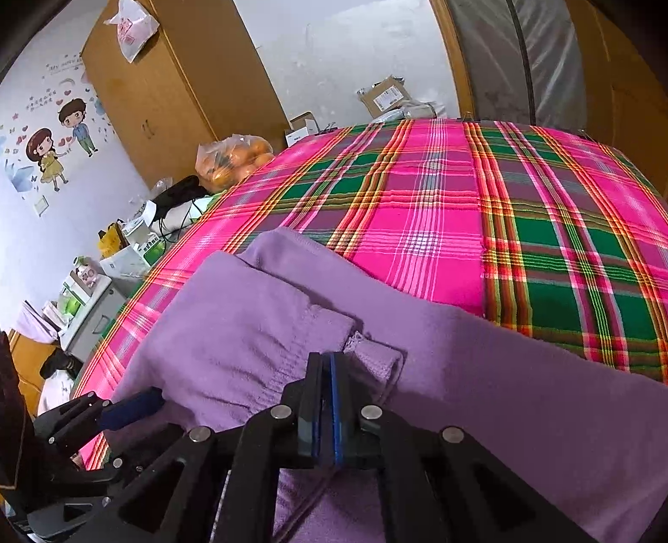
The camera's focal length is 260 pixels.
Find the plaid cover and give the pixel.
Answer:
(438, 214)
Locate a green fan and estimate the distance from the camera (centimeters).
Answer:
Not in view
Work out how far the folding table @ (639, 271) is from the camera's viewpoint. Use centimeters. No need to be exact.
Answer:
Not visible
